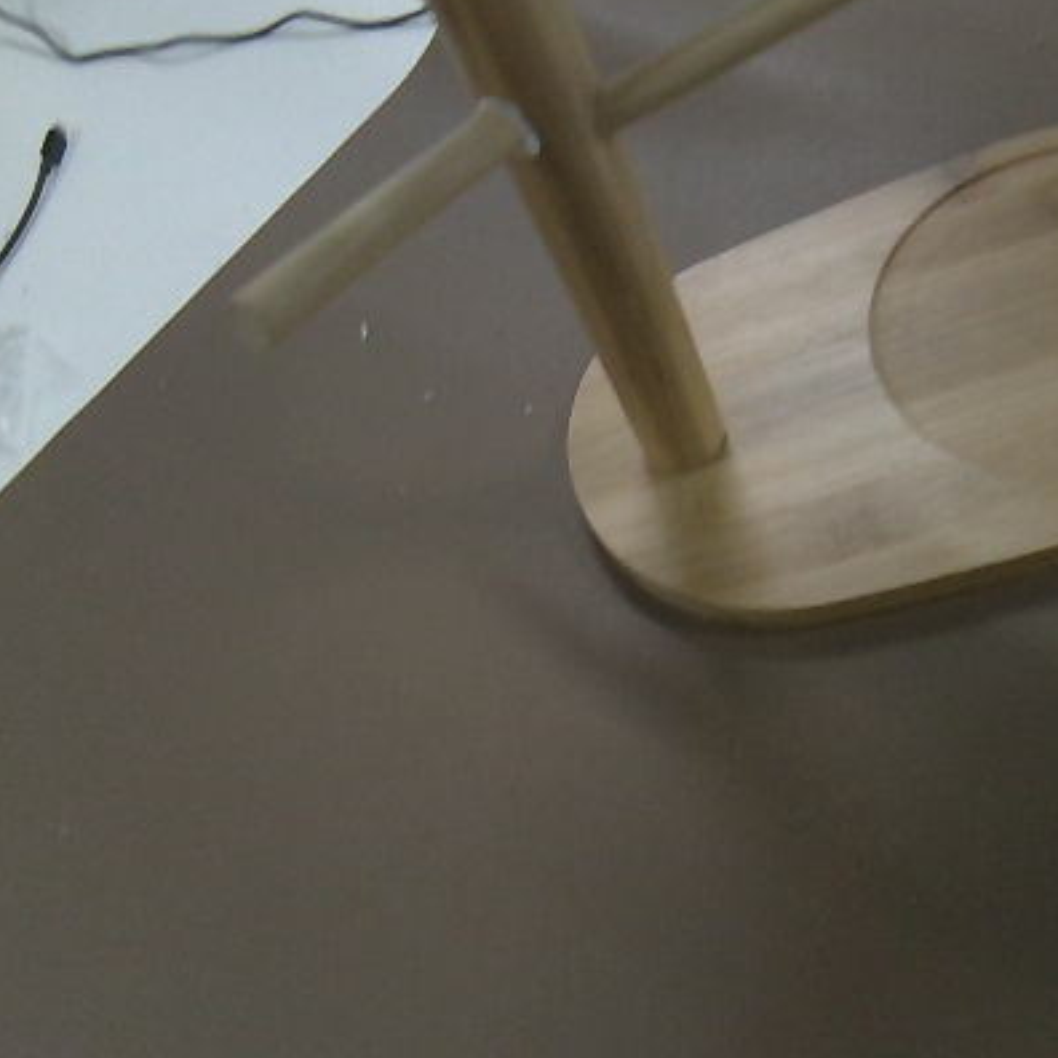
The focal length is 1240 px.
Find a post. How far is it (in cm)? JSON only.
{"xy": [514, 28], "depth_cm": 22.1}
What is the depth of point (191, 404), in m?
0.430
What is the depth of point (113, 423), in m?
0.435
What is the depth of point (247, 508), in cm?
40.0
